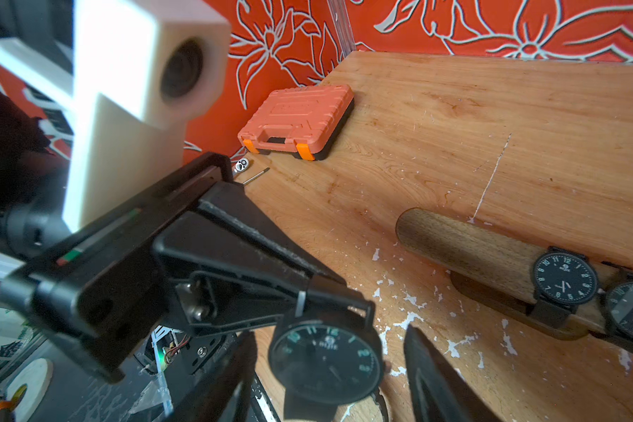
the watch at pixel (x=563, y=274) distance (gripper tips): 8.4 in.
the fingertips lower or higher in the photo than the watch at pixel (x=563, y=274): Lower.
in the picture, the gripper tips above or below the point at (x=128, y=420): Above.
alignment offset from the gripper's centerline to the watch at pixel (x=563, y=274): Right by 7.4 in, down by 1.8 in.
